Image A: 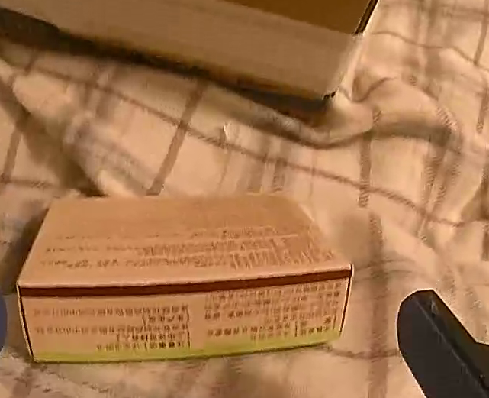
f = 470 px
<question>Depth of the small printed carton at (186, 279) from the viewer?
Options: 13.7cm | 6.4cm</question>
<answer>13.7cm</answer>
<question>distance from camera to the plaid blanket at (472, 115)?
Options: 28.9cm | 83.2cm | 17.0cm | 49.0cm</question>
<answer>28.9cm</answer>
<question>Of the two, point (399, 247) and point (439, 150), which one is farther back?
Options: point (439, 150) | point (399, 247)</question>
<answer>point (439, 150)</answer>
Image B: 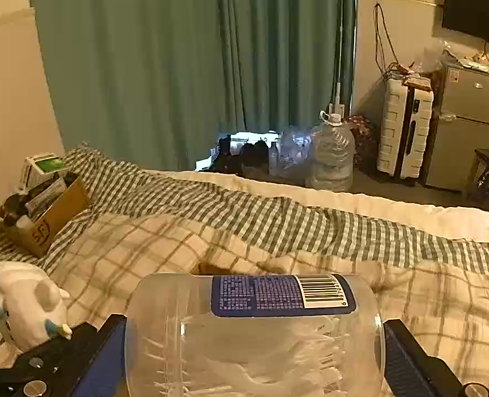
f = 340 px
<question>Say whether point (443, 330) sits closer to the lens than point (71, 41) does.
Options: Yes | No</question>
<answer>Yes</answer>
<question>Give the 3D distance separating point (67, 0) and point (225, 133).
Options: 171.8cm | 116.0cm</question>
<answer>171.8cm</answer>
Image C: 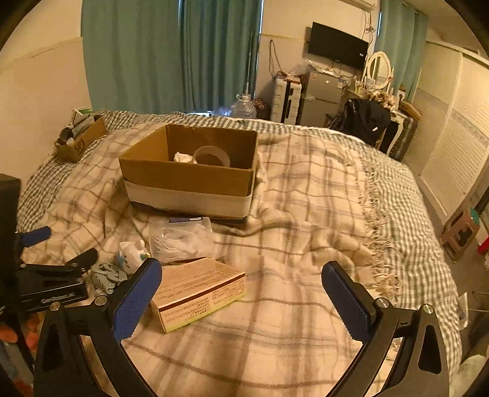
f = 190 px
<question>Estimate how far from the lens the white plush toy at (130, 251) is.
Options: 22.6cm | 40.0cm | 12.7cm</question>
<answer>22.6cm</answer>
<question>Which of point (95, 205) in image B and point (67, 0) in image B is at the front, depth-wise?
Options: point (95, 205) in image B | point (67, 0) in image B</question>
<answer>point (95, 205) in image B</answer>
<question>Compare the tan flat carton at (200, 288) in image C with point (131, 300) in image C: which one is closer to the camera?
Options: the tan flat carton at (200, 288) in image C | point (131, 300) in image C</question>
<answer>point (131, 300) in image C</answer>
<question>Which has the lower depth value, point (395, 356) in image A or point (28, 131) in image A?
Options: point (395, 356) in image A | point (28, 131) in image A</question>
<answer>point (395, 356) in image A</answer>
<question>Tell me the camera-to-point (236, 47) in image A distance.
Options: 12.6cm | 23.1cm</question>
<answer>23.1cm</answer>
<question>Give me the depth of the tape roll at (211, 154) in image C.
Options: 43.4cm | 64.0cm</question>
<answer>43.4cm</answer>
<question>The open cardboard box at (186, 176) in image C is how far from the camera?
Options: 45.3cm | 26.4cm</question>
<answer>26.4cm</answer>
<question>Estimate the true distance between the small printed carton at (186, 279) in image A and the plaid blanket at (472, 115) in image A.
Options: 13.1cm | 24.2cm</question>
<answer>24.2cm</answer>
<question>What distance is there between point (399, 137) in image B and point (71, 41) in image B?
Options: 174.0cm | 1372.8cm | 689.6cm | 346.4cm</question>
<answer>174.0cm</answer>
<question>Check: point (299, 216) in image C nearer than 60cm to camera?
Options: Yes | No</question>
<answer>Yes</answer>
